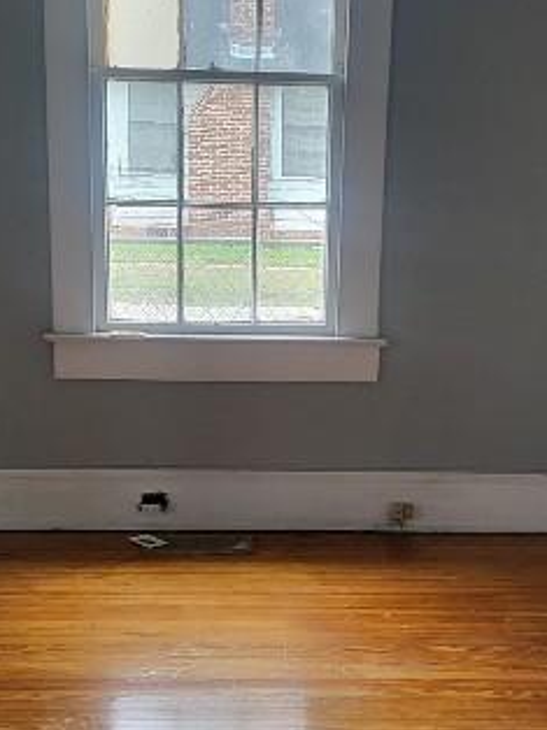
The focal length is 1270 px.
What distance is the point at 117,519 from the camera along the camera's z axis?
4.52m

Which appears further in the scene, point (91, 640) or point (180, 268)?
point (180, 268)

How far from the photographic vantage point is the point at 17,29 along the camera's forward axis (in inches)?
166

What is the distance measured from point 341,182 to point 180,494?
1.22 meters

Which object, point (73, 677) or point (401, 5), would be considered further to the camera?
point (401, 5)

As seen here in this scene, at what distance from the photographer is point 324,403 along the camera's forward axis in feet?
14.7

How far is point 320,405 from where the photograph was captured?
4484mm

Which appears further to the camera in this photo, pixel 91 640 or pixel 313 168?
pixel 313 168

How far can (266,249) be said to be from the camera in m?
4.41

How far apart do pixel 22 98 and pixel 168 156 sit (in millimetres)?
502

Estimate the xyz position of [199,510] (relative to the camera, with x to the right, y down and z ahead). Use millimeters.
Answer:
(-268, 524, 4532)

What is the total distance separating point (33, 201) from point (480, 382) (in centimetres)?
165

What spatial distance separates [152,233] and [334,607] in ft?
4.68

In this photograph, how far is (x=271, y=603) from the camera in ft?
12.7

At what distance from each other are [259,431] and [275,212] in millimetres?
755

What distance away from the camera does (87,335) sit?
4.35 metres

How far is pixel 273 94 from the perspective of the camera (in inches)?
170

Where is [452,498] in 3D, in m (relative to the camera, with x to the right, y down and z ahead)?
(0.65, 0.49, 4.58)

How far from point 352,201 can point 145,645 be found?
168 centimetres

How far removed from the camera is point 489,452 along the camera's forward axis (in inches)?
180

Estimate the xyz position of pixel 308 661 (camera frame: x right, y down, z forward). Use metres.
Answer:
(0.10, 0.82, 3.44)
